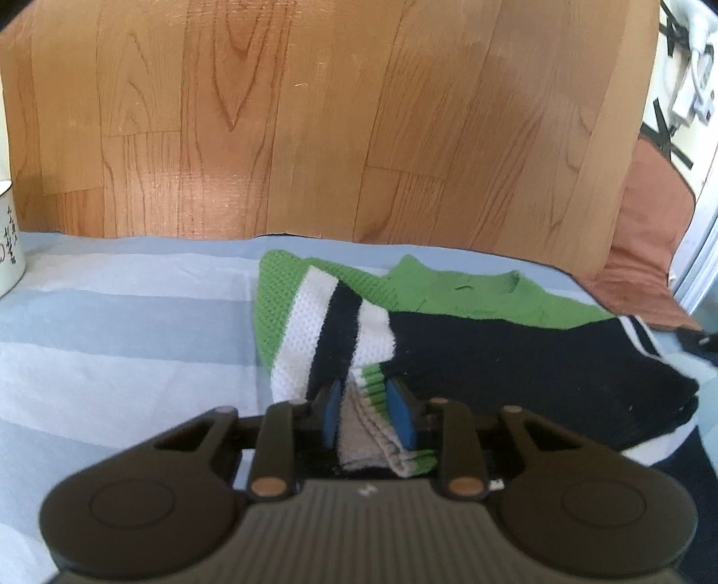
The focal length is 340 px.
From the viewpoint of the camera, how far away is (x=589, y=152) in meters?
0.314

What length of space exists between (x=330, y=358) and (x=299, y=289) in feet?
0.157

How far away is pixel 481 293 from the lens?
0.914ft

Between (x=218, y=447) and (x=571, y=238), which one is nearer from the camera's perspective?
(x=218, y=447)

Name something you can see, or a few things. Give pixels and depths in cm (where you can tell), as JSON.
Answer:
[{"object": "sheet", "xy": [112, 337], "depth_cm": 16.7}, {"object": "sweater", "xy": [471, 360]}, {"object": "mug", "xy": [9, 243]}]

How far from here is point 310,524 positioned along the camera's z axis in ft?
0.157

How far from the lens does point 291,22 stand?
0.191 meters

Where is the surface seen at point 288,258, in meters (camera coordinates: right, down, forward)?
(-0.050, -0.030, 0.211)

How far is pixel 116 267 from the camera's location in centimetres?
22.1

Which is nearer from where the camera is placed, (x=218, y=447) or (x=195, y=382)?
(x=218, y=447)

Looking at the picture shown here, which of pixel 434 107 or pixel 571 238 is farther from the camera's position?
pixel 571 238

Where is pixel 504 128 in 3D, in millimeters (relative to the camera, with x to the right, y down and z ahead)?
(143, -182, 290)

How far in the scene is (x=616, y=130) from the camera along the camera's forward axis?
0.293m

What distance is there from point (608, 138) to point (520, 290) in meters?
0.253

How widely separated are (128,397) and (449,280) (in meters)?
0.257

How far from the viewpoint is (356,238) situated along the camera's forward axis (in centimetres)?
33.9

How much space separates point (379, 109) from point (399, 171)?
6.6 cm

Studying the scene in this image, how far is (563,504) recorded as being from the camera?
0.047m
